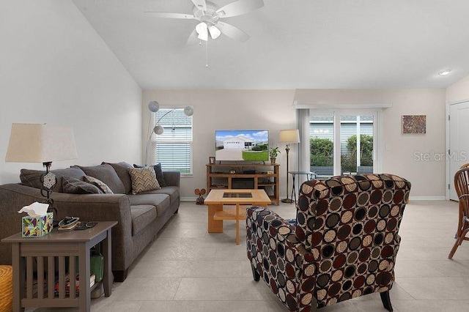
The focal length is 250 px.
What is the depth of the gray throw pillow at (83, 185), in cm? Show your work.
Endpoints: (61, 186), (101, 190)
Actual span ≈ 32.4 cm
Span in pixels = sqrt((101 - 61)^2 + (190 - 186)^2) = 40 px
Distance from the camera = focal length * actual span / span in pixels = 250 * 32.4 / 40 = 202.5 cm
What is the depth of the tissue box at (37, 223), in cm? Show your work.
Endpoints: (21, 225), (53, 225)
Actual span ≈ 19.6 cm
Span in pixels = 53 - 21 = 32 px
Distance from the camera = focal length * actual span / span in pixels = 250 * 19.6 / 32 = 153.1 cm
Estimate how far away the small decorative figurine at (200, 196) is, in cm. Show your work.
Endpoints: (200, 188), (200, 204)
Actual span ≈ 32.7 cm
Span in pixels = 204 - 188 = 16 px
Distance from the camera = focal length * actual span / span in pixels = 250 * 32.7 / 16 = 510.9 cm
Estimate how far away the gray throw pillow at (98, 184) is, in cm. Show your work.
Endpoints: (84, 175), (113, 193)
Actual span ≈ 34.0 cm
Span in pixels = sqrt((113 - 84)^2 + (193 - 175)^2) = 34 px
Distance from the camera = focal length * actual span / span in pixels = 250 * 34.0 / 34 = 250.0 cm
